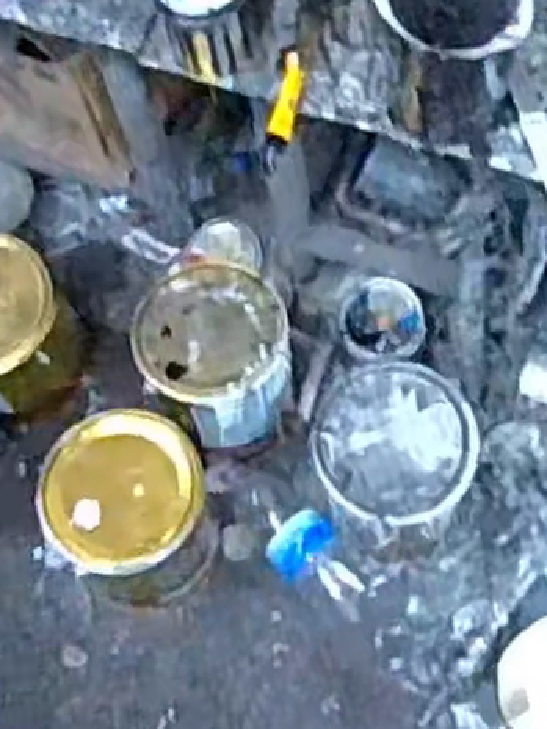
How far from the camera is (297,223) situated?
1325 mm

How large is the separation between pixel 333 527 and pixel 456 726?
241 millimetres

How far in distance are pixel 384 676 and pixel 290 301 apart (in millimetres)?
442

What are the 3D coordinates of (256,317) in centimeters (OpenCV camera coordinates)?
(-1.8, -5.0, 124.2)

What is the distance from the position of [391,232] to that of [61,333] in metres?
0.418

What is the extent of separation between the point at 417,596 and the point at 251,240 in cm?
45.9

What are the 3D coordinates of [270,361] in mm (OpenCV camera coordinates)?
(-3, -5, 1227)

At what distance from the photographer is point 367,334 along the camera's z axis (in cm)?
132.8

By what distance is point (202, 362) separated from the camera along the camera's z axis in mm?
1227

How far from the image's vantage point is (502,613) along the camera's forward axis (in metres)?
1.262

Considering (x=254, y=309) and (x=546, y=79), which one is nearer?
(x=546, y=79)

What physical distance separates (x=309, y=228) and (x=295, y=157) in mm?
97

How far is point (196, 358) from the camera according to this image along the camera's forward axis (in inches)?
48.37

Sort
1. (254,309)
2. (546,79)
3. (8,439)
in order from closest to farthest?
(546,79)
(254,309)
(8,439)

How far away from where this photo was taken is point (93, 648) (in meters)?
1.339

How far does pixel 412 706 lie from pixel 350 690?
0.219ft

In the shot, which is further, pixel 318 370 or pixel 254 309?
pixel 318 370

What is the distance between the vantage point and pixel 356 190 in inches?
49.65

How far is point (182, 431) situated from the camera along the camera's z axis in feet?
3.920

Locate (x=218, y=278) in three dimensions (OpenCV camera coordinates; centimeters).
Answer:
(-5.8, -9.3, 126.4)

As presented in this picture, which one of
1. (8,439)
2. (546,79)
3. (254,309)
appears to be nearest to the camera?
(546,79)

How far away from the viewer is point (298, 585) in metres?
1.294
